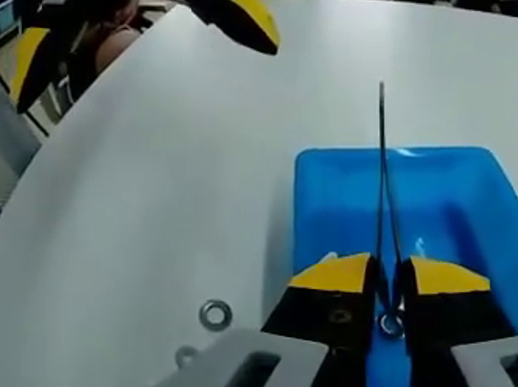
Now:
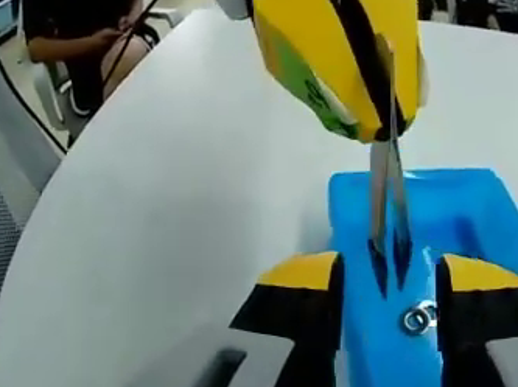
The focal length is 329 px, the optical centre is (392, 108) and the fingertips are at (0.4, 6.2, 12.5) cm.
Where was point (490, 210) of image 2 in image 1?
[485, 194]
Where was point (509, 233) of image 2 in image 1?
[506, 220]
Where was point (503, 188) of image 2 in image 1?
[499, 170]
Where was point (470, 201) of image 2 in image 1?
[462, 183]
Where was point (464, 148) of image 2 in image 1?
[460, 126]
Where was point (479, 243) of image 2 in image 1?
[473, 230]
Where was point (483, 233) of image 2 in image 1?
[476, 220]
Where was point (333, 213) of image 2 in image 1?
[300, 192]
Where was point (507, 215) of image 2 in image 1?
[504, 199]
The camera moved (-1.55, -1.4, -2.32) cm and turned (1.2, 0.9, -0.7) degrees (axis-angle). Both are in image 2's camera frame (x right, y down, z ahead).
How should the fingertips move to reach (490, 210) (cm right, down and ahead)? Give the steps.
Same point in image 1: (485, 194)
Lens distortion: too large to triangulate
Estimated depth ≈ 22.3 cm
Right of the camera ≈ 7.1 cm
Down from the camera ≈ 7.4 cm
Offset = (right, down, depth) − fingertips = (7.1, 7.4, 22.3) − (0.4, 6.2, 12.5) = (6.7, 1.2, 9.8) cm
Between the fingers? no
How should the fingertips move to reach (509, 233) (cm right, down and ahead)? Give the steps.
Same point in image 1: (506, 220)
Lens distortion: too large to triangulate
Estimated depth ≈ 20.0 cm
Right of the camera ≈ 7.9 cm
Down from the camera ≈ 8.4 cm
Offset = (right, down, depth) − fingertips = (7.9, 8.4, 20.0) − (0.4, 6.2, 12.5) = (7.5, 2.2, 7.5) cm
Between the fingers? no
